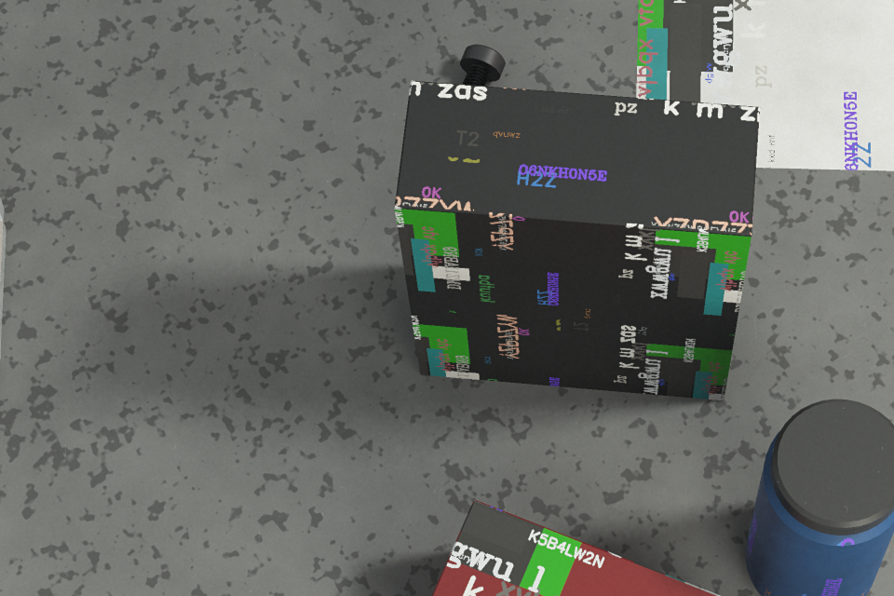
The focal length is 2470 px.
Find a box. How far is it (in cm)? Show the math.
Location: (575, 237)
Endpoints: (397, 227), (748, 254)
Apparent span = sqrt((748 - 397)**2 + (254 - 227)**2) = 352 px
Real span ~ 15.3 cm
Distance = focal length * real span / apparent span = 2470 * 15.3 / 352 = 107.4 cm
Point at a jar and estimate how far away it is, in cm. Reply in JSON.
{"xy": [824, 503], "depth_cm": 106.1}
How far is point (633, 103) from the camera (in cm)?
107.7
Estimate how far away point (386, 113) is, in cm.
131.0
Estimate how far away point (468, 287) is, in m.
1.137
